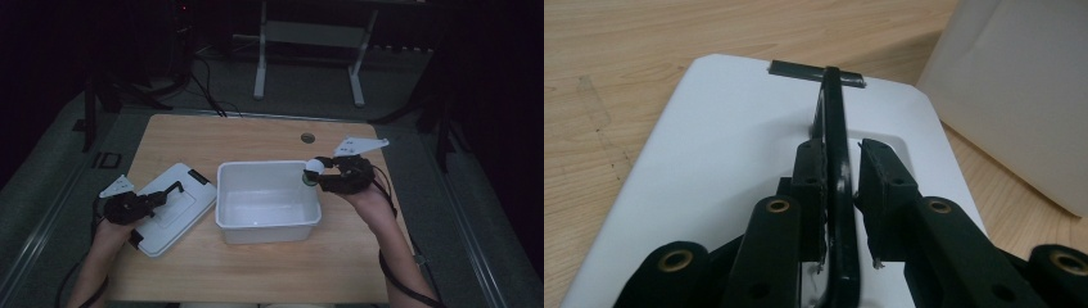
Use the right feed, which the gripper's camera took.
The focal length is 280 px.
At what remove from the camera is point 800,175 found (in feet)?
0.261

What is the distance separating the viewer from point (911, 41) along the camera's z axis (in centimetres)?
33.2

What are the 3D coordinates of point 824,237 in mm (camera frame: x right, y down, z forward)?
(2, 24, 79)

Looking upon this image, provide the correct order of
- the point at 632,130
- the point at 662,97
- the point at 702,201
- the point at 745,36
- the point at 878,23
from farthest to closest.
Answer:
the point at 878,23 → the point at 745,36 → the point at 662,97 → the point at 632,130 → the point at 702,201

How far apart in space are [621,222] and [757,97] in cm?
9.9

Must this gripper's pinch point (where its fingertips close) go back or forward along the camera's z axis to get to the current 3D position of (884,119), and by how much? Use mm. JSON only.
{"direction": "forward", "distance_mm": 74}

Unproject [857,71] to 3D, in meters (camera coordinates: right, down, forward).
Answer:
(0.040, -0.080, 0.268)

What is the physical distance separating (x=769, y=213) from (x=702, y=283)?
0.068 ft

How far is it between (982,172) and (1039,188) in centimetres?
3.9

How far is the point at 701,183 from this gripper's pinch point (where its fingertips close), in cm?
6.5

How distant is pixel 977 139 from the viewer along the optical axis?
21.8 cm

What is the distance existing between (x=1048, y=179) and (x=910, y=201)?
17.7cm

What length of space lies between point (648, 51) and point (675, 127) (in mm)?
125

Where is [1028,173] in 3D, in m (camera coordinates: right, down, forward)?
(0.153, 0.014, 0.199)

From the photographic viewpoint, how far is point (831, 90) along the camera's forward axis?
0.372 feet

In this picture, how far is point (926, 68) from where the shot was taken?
0.740ft

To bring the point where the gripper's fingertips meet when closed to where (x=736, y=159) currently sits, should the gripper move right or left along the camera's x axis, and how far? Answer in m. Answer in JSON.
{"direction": "left", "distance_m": 0.051}

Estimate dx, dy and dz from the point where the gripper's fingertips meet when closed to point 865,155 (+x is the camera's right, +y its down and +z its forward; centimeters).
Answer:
(0.7, -0.7, -2.1)

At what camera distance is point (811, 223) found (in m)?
0.076

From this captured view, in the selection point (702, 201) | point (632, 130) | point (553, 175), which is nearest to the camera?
point (702, 201)

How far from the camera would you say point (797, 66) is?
0.666 feet

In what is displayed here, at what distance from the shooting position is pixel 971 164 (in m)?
0.213

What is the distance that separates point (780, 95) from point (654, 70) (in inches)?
4.43

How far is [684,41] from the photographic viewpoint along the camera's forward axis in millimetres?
247

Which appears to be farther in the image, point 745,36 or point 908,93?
point 745,36

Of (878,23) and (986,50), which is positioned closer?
(986,50)
